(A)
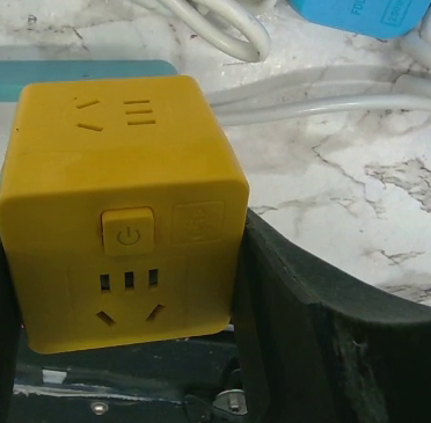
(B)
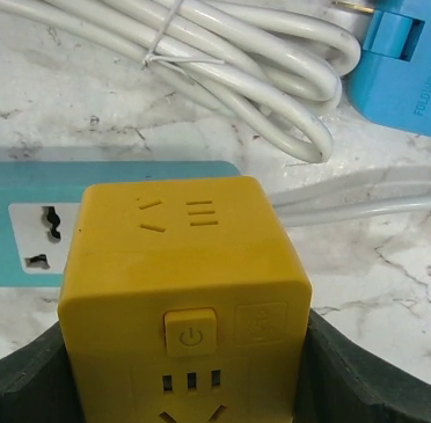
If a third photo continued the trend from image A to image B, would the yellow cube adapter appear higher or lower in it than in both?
lower
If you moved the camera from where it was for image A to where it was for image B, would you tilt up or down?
up
